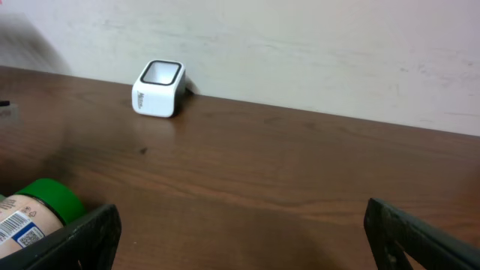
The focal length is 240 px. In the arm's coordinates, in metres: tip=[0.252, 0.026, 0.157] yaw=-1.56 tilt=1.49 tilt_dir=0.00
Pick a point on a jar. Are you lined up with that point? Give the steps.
Jar: at (43, 206)
Spot straight below the gripper: below the picture
Gap right in the picture ≈ -0.166 m
Gap up in the picture ≈ 0.089 m
Picture right, in the arm's axes = (cos(yaw), sin(yaw)) = (cos(-1.56), sin(-1.56)) = (0.011, -1.000)
Picture up, in the arm's axes = (-sin(yaw), cos(yaw)) = (1.000, 0.011)
Move = gap right × picture right + gap up × picture up = -0.166 × (0.011, -1.000) + 0.089 × (1.000, 0.011) = (0.087, 0.167) m
Target = tip + move = (0.252, 0.026) + (0.087, 0.167) = (0.339, 0.193) m
Distance to move = √(0.087² + 0.167²) = 0.188 m
Lined up (within 0.02 m)? 0.188 ≥ 0.02, so no
